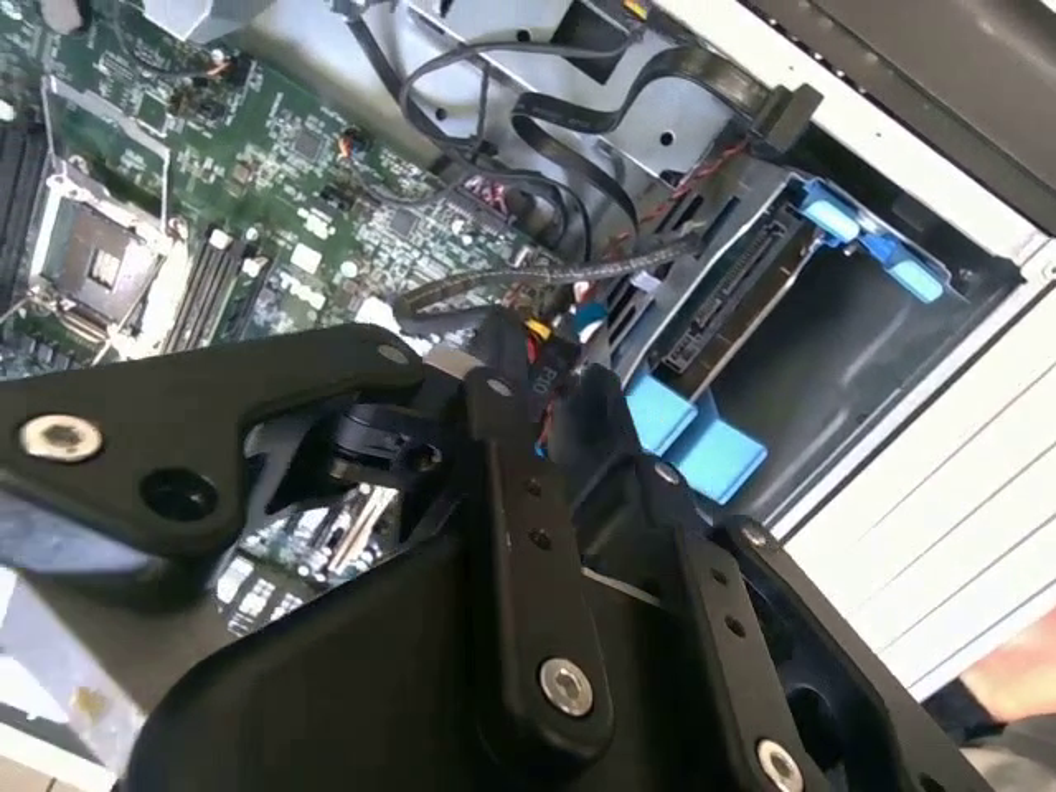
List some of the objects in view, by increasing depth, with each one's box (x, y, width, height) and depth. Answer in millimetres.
1. black cable: [510, 46, 257, 192], 198 mm
2. black cable: [398, 28, 244, 231], 316 mm
3. black cable: [356, 68, 136, 140], 325 mm
4. green circuit board: [0, 0, 533, 345], 328 mm

